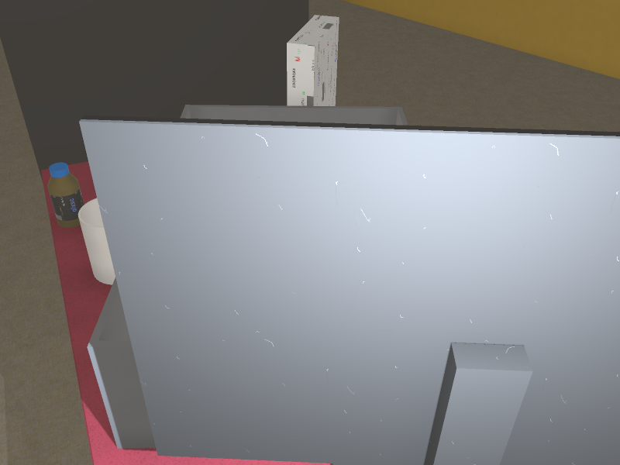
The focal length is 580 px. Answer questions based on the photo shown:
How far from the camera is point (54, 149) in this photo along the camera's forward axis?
1334 millimetres

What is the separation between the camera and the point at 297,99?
1.08m

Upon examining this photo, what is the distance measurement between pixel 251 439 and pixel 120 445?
0.762ft

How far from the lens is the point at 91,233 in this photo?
85.9 centimetres

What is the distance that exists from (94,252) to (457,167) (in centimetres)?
67.7

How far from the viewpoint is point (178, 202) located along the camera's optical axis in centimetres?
37.9

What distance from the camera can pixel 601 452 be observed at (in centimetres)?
51.7

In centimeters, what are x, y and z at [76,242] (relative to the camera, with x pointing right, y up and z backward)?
(-40.5, -1.7, -100.2)

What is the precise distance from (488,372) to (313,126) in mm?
223

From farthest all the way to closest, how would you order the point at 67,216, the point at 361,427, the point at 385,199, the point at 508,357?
the point at 67,216, the point at 361,427, the point at 508,357, the point at 385,199

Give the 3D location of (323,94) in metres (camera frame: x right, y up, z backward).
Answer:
(0.027, 0.274, -1.145)

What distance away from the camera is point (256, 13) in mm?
1363

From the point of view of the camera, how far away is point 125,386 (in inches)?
24.20

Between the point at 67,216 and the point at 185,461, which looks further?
the point at 67,216

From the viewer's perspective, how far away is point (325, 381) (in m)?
0.48

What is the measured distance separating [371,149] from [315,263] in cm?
9.5

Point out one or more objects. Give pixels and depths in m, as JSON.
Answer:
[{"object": "bottle", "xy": [65, 195], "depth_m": 1.000}]
